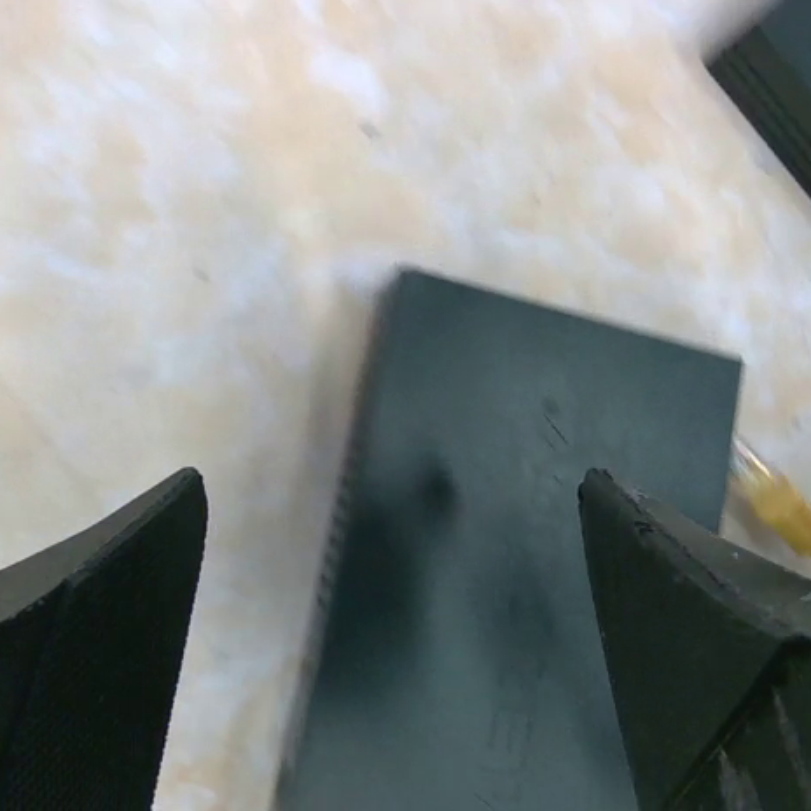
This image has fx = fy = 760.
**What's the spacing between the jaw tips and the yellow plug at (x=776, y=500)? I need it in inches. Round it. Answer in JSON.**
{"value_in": 5}

